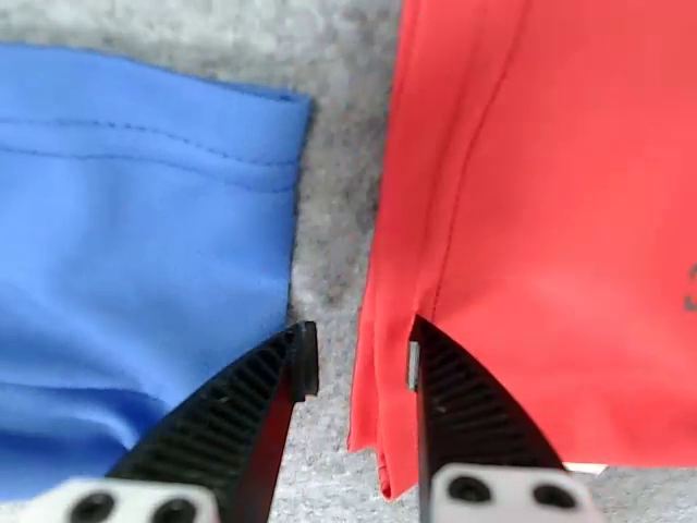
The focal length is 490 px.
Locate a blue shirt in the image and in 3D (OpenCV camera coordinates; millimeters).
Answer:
(132, 274), at (-51, 5, 125)

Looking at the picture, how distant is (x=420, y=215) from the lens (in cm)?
12.4

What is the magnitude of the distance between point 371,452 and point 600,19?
160 millimetres

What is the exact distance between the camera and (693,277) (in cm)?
14.1

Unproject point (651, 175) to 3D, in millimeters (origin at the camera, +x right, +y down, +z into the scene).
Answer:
(78, -19, 122)

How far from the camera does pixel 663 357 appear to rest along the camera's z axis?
0.513 feet

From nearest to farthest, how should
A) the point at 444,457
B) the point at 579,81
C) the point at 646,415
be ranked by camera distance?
the point at 444,457 → the point at 579,81 → the point at 646,415

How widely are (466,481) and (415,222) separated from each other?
6.6cm

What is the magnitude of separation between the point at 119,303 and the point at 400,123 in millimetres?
84

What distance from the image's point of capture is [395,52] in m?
0.103

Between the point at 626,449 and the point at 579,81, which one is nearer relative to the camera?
the point at 579,81

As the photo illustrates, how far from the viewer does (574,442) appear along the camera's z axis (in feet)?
0.578

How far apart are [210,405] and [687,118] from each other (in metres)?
0.122

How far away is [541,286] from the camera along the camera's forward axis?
0.139 metres

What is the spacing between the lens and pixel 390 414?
0.540 feet

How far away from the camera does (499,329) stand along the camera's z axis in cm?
14.9

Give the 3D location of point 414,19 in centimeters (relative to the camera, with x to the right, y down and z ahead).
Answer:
(1.5, -4.6, 9.8)

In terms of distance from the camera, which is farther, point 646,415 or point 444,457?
point 646,415
